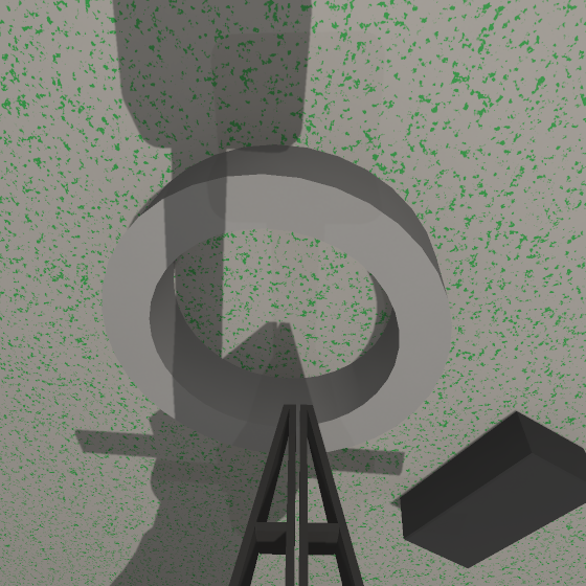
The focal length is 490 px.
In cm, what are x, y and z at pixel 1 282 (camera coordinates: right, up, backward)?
(-10.6, 0.4, -17.7)

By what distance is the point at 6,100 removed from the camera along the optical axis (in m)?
0.140

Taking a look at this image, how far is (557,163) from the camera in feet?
0.438

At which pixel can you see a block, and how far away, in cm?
(495, 492), 18.2 cm

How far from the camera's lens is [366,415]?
161 mm

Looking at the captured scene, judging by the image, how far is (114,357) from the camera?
192mm

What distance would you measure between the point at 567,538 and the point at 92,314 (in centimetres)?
23.3

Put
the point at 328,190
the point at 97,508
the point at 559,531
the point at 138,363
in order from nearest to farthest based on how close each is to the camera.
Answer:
the point at 328,190
the point at 138,363
the point at 559,531
the point at 97,508

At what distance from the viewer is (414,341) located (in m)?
0.142

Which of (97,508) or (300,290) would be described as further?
(97,508)

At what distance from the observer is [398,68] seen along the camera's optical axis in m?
0.124

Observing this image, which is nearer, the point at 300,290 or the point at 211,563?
the point at 300,290

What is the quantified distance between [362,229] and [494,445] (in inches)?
4.48

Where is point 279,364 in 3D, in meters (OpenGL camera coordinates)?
(-0.005, -0.027, -0.185)

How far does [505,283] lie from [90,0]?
143mm

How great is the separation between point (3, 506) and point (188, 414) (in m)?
0.169

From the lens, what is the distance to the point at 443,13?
0.117 meters

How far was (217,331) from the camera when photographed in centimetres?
17.9
